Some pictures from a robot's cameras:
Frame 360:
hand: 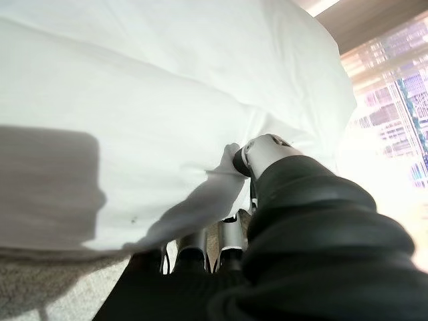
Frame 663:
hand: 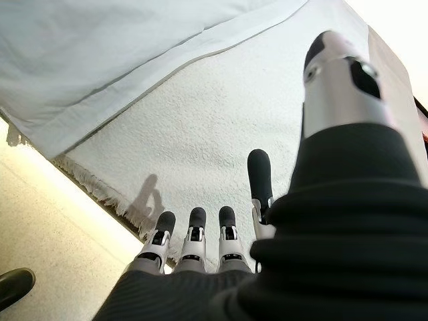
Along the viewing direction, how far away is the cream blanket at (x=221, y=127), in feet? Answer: 1.2 ft.
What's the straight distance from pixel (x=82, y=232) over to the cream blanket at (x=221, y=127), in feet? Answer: 1.6 ft.
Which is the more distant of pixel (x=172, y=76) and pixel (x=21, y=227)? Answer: Pixel (x=21, y=227).
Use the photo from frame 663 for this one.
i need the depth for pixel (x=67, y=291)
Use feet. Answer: 1.7 ft.
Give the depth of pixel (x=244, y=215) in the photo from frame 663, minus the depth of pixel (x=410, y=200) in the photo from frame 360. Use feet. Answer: -4.9 ft.
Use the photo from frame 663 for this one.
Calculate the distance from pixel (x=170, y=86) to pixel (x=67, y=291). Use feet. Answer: 1.8 ft.
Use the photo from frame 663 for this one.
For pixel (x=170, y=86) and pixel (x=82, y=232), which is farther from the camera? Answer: Pixel (x=82, y=232).
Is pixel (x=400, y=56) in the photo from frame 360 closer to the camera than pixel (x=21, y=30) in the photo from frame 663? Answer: No.
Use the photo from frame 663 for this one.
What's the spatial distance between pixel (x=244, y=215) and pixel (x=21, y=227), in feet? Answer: 1.8 ft.
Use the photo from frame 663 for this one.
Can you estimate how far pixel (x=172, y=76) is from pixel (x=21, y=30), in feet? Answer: 0.8 ft.
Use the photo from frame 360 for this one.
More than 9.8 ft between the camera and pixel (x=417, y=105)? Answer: No.
